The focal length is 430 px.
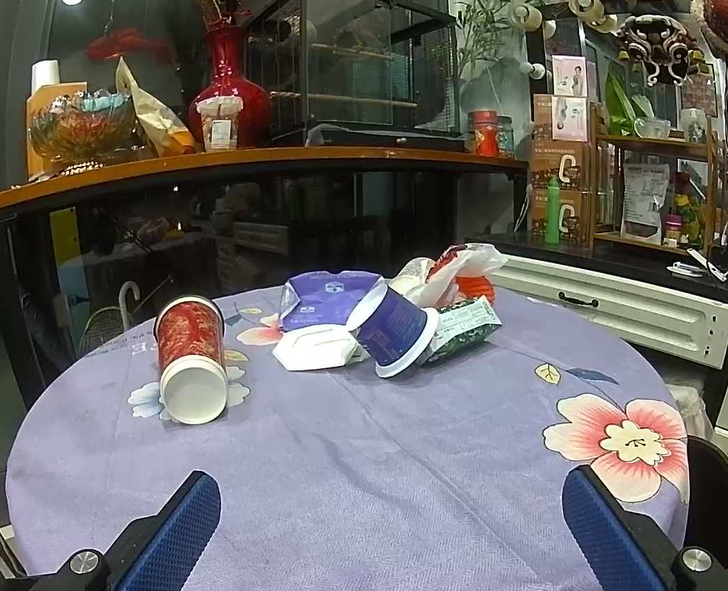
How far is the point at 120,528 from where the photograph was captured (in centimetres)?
22.3

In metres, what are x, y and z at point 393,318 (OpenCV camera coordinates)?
(0.029, 0.022, 0.410)

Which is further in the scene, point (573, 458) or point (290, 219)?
point (290, 219)

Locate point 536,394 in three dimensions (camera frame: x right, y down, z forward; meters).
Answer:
(0.166, 0.093, 0.379)

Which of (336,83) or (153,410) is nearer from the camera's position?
(153,410)

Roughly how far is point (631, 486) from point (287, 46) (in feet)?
4.016

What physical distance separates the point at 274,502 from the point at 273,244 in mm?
1997

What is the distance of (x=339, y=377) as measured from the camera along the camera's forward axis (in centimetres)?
44.1

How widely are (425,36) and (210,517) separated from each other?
1675mm

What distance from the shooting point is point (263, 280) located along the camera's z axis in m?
2.291

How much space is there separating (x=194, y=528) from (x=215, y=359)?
29.9 cm

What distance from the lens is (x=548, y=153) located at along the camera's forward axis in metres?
1.192

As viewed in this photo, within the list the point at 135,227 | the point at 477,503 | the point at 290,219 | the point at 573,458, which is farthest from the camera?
the point at 290,219

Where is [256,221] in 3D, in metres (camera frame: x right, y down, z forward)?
(-0.617, -0.430, 2.377)

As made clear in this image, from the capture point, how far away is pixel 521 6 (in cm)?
116.5

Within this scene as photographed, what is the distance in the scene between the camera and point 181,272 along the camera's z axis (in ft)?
6.070

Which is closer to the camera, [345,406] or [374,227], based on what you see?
[345,406]

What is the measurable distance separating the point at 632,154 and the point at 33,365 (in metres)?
1.507

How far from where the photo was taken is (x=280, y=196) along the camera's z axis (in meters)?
2.436

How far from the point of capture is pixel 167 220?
203.9cm

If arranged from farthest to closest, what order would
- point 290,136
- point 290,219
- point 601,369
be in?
point 290,219 > point 290,136 > point 601,369

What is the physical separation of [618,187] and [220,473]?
125.0 cm

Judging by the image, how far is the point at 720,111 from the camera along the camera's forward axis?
790 mm
